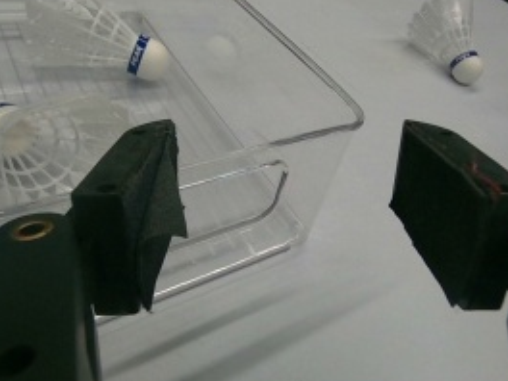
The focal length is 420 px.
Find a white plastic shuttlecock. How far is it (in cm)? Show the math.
Location: (441, 20)
Opposite edges: (412, 45), (471, 36)
Size in pixels = sqrt((471 - 412)^2 + (45 - 36)^2) = 60 px
True size: about 5.3 cm
Depth = focal length * true size / size in pixels = 420 * 5.3 / 60 = 37.1 cm
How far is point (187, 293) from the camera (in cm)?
17.9
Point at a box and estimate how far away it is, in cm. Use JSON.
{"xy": [268, 118], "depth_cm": 22.6}
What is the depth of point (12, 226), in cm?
7.4
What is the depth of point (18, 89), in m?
0.249
